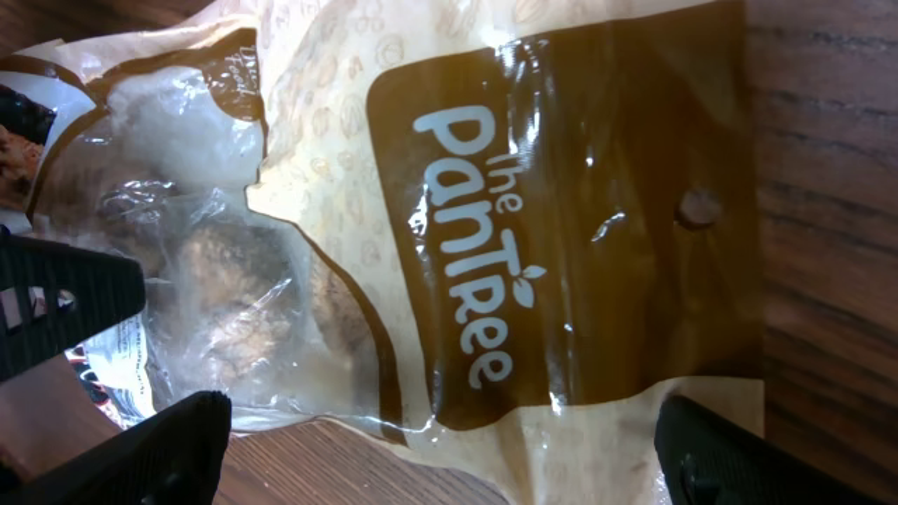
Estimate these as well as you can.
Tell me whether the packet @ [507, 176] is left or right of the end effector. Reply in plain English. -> Relative to the gripper, the packet @ [507, 176] is on the right.
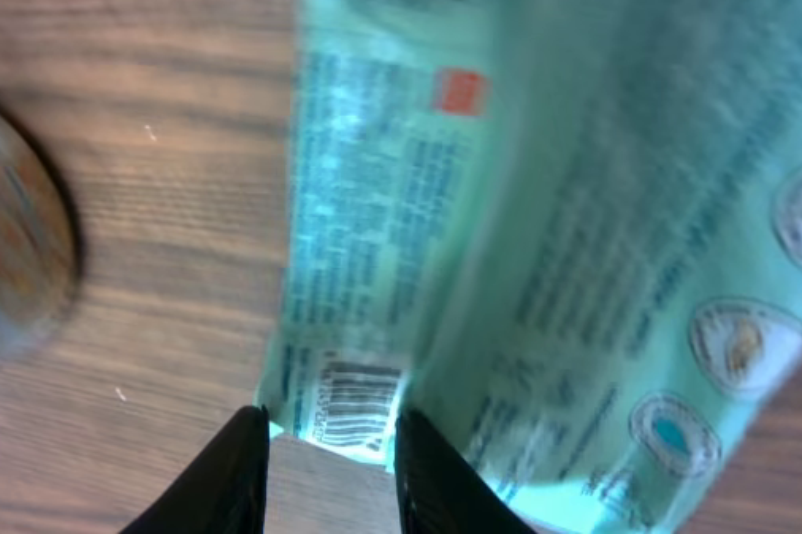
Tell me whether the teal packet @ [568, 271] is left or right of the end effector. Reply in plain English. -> Relative to the gripper, the teal packet @ [568, 271] is on the right.
